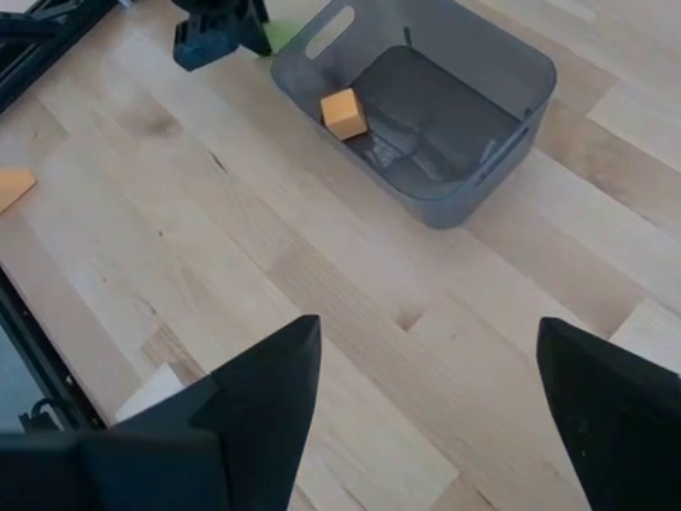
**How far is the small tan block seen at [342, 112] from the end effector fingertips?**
325 mm

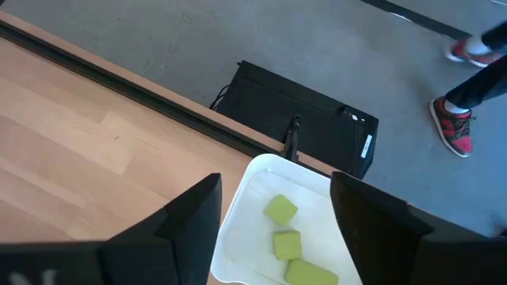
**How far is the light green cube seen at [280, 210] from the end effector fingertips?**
227 mm

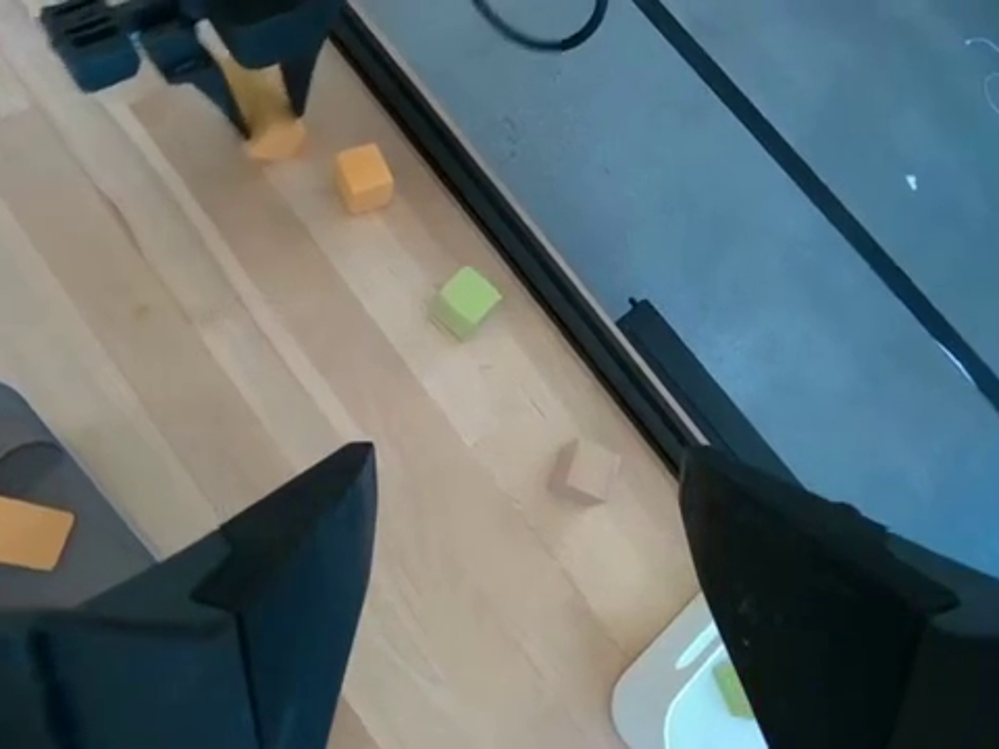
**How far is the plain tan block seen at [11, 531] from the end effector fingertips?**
334 mm

